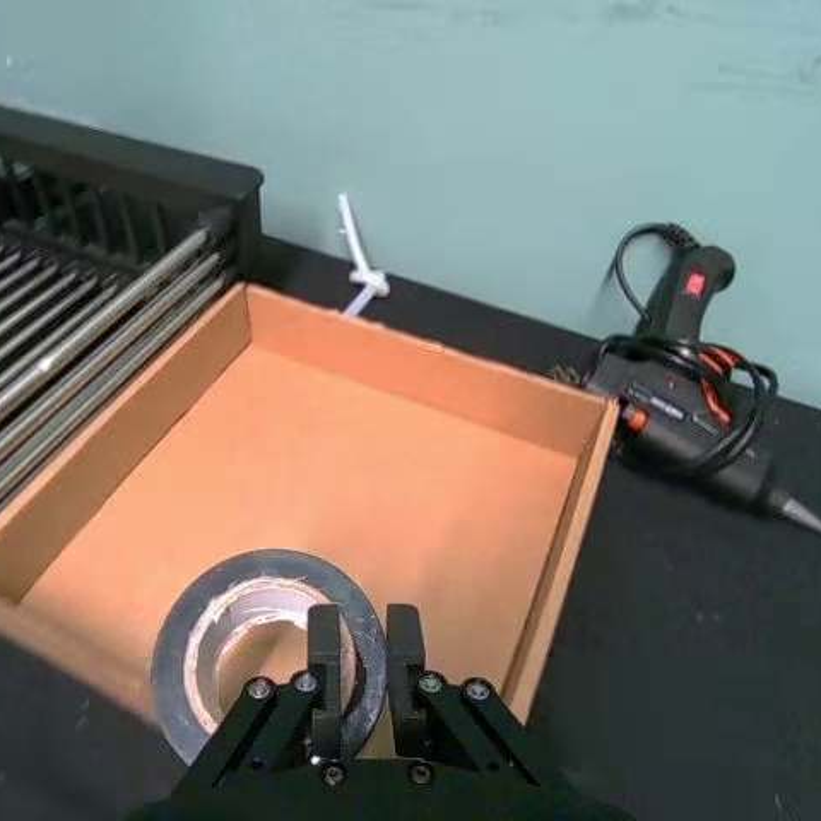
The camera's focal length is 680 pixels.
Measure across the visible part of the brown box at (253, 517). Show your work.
Actual size ≈ 20.3 cm
Edge pixels: (56, 457), (558, 612)
Size in the image = sqrt((558 - 56)^2 + (612 - 457)^2) = 525 px
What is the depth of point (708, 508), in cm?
30.8
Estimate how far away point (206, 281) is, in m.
0.343
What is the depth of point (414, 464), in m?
0.326
